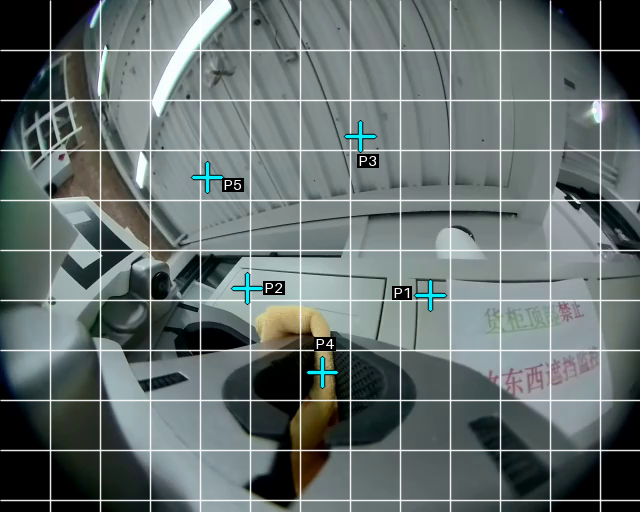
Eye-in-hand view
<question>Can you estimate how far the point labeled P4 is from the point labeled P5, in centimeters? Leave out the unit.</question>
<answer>238.3</answer>
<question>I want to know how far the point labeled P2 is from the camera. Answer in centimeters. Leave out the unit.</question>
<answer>22.7</answer>
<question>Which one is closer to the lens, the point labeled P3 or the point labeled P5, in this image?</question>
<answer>point labeled P3</answer>
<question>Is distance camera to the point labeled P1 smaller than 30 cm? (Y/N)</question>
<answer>Y</answer>
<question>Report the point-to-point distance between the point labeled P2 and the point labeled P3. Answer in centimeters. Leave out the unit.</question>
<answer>114.2</answer>
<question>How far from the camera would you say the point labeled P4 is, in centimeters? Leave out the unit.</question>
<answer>8.3</answer>
